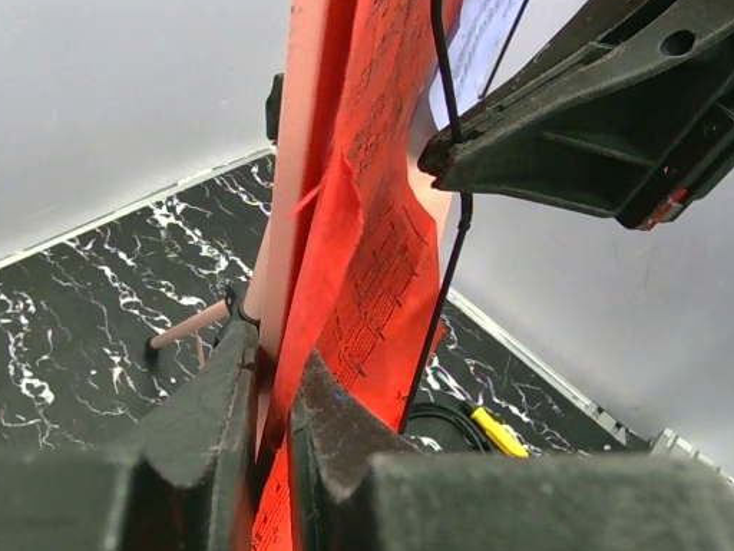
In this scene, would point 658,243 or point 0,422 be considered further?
point 658,243

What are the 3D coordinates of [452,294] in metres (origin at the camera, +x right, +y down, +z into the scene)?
(0.123, 0.029, 0.958)

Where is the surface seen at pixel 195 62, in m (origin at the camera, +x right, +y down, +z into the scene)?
(-0.233, -0.289, 0.812)

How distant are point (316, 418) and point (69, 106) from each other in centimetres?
72.9

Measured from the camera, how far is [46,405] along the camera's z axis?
630mm

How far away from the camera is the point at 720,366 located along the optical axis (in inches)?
32.13

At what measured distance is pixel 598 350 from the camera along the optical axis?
90.7 cm

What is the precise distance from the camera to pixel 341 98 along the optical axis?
11.3cm

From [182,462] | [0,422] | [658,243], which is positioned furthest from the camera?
[658,243]

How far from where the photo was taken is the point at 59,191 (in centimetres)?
75.7

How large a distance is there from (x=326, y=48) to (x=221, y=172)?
90.8 centimetres

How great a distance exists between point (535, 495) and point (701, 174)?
22.8cm

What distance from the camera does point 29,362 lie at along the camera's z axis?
65.6 centimetres

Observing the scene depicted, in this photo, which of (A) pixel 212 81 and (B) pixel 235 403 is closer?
(B) pixel 235 403

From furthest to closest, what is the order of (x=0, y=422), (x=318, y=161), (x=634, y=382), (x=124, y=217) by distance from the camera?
(x=634, y=382), (x=124, y=217), (x=0, y=422), (x=318, y=161)

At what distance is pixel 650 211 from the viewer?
0.779 feet

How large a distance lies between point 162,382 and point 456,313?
1.439 ft

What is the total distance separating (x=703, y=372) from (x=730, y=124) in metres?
0.704

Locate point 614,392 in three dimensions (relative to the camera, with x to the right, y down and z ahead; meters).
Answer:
(0.341, 0.163, 0.924)

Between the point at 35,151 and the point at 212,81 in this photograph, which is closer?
the point at 35,151

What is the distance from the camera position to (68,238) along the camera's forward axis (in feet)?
2.585

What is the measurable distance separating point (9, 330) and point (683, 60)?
71.0 cm

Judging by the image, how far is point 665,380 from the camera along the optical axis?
2.847 ft
